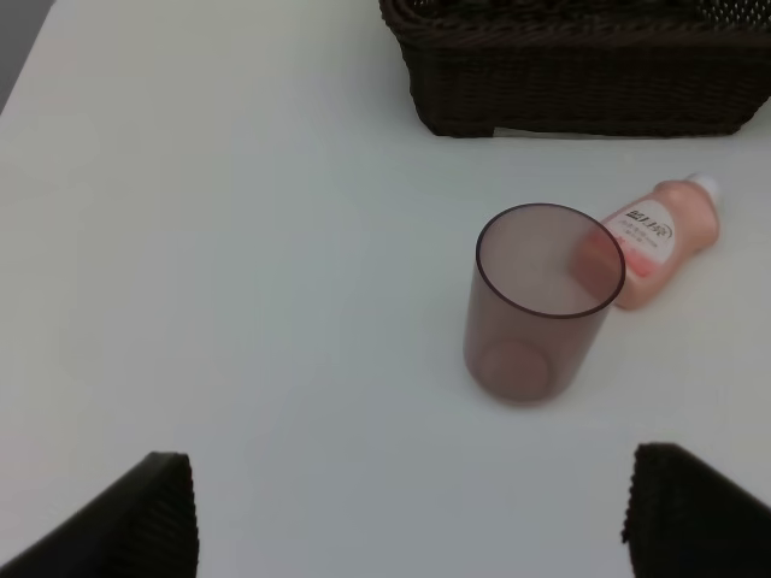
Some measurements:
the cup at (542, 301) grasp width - 64 mm
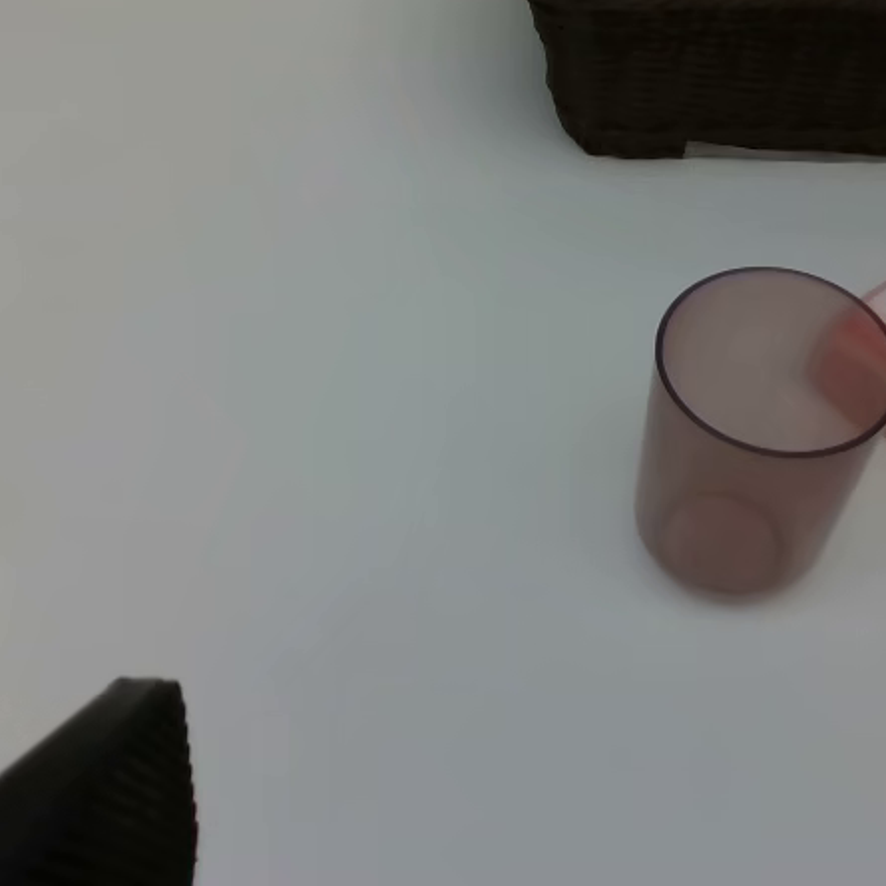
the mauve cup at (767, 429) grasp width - 63 mm
